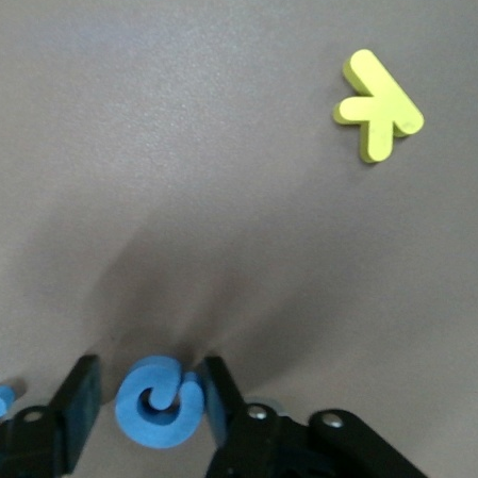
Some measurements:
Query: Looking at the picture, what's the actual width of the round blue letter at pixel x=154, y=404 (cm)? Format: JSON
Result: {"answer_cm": 3.1}
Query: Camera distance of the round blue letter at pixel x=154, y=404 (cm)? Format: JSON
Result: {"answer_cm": 14.4}
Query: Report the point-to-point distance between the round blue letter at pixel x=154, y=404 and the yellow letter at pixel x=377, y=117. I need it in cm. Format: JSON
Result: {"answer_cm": 12.3}
